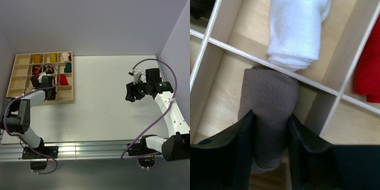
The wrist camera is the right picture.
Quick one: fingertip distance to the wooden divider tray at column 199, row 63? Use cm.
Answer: 7.6 cm
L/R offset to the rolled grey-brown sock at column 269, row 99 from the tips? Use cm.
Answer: 0.1 cm left
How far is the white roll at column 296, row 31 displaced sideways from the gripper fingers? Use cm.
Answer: 1.9 cm right
